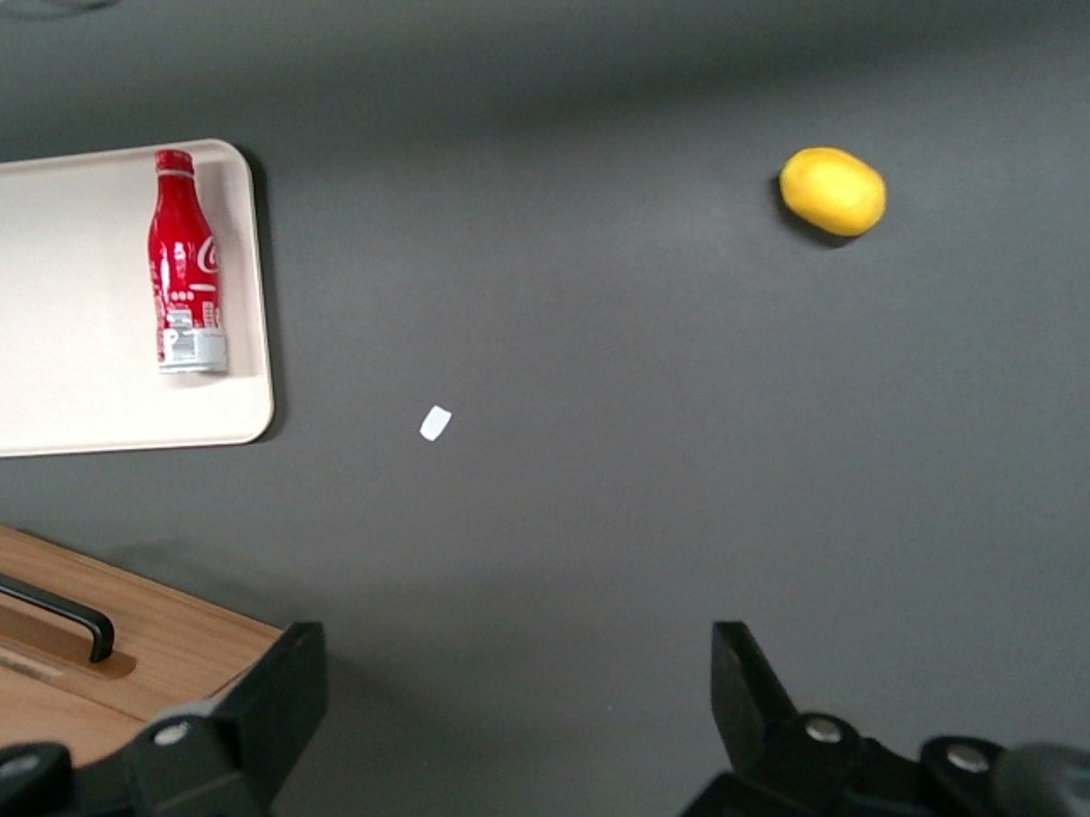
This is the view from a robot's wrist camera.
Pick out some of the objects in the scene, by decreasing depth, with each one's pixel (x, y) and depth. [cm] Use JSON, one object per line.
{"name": "white tray", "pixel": [79, 373], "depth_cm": 59.2}
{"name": "small white eraser", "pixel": [438, 417], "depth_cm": 56.3}
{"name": "red coca-cola bottle", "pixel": [181, 242], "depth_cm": 53.6}
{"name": "wooden drawer box", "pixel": [171, 649], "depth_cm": 50.9}
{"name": "yellow lemon", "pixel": [831, 189], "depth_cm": 47.6}

